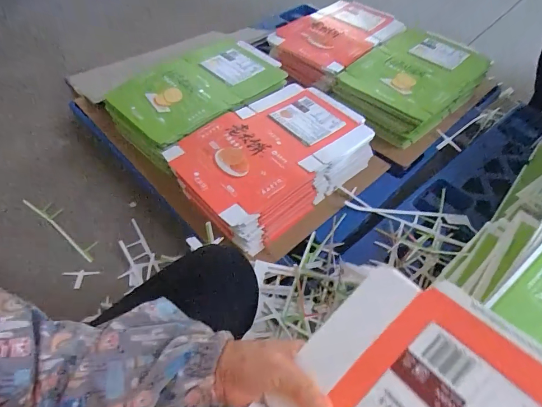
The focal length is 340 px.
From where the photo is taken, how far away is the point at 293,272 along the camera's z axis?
2.367 ft

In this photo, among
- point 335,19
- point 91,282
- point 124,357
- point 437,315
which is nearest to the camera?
point 437,315

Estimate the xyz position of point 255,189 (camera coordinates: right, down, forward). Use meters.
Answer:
(-0.035, -0.032, 0.768)

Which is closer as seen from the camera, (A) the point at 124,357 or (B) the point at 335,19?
(A) the point at 124,357

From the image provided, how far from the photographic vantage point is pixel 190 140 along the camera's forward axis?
0.884 m

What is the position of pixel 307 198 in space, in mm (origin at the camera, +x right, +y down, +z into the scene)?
(90, -12, 849)

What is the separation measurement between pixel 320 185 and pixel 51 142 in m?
0.947

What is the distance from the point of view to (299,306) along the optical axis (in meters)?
0.708

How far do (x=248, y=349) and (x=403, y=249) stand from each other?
23.01 inches

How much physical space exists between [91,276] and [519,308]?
3.201 ft

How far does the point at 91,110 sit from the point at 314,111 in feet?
2.663

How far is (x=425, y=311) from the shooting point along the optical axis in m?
0.292

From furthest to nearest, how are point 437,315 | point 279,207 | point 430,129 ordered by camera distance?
point 430,129
point 279,207
point 437,315

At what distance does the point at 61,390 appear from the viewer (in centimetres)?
32.4

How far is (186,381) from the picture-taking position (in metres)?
0.326

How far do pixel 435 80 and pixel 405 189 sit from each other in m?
0.359

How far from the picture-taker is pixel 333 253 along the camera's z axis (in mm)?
828

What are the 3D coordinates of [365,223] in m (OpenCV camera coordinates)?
(0.248, 0.053, 0.893)

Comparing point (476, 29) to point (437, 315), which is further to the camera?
point (476, 29)

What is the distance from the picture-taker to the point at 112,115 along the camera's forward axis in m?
1.032

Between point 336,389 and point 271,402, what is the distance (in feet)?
0.205

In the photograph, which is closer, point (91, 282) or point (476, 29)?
point (91, 282)

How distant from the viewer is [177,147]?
2.838ft
